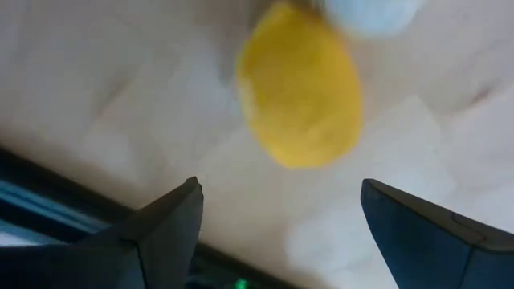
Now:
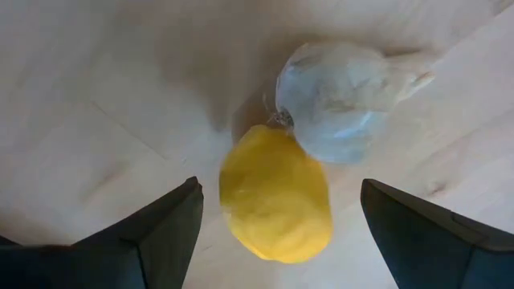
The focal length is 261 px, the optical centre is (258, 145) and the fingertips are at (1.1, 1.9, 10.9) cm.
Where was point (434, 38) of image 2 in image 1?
out of view
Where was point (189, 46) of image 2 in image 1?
out of view
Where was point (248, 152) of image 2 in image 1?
[269, 35]
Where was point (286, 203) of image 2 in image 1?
[313, 97]
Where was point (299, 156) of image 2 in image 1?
[328, 33]
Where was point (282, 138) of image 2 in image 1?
[308, 11]
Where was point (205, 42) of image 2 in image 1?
out of view
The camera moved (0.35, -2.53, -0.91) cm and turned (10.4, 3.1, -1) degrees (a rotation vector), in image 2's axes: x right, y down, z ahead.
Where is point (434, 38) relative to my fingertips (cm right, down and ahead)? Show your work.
Same point in image 1: out of view, so can't triangulate
Estimated depth: about 10.7 cm
Right of the camera = (x - centre x) * depth / focal length = (434 - 258) * 10.7 / 261 = 7.2 cm
Down from the camera = (y - centre y) * depth / focal length = (38 - 145) * 10.7 / 261 = -4.4 cm
From the fingertips = (right, down, depth) - fingertips = (7.2, -4.4, 10.7) - (1.1, 1.9, 10.9) = (6.1, -6.3, -0.2) cm
Between the fingers? no
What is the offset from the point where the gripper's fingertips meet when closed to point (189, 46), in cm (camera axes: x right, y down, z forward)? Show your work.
Same point in image 1: out of view, so can't triangulate
Estimated depth: about 10.9 cm
Right of the camera = (x - centre x) * depth / focal length = (189 - 258) * 10.9 / 261 = -2.9 cm
Down from the camera = (y - centre y) * depth / focal length = (46 - 145) * 10.9 / 261 = -4.1 cm
From the fingertips = (right, down, depth) - fingertips = (-2.9, -4.1, 10.9) - (1.1, 1.9, 10.9) = (-4.0, -6.0, 0.0) cm
Between the fingers? no
